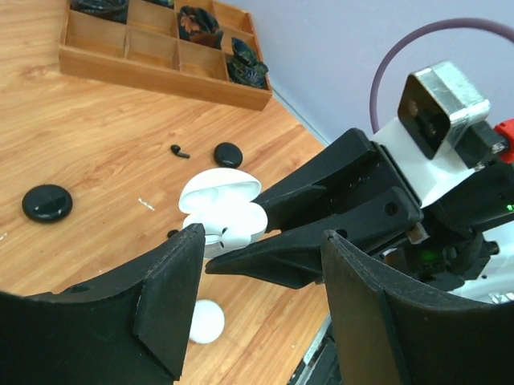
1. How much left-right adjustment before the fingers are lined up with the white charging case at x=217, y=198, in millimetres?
Close to 24 millimetres left.
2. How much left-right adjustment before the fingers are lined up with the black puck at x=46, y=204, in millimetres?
Close to 247 millimetres left.
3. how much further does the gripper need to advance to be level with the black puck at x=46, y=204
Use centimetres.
Something like 13.2 centimetres.
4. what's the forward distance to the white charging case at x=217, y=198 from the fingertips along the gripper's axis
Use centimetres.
About 2.6 centimetres.
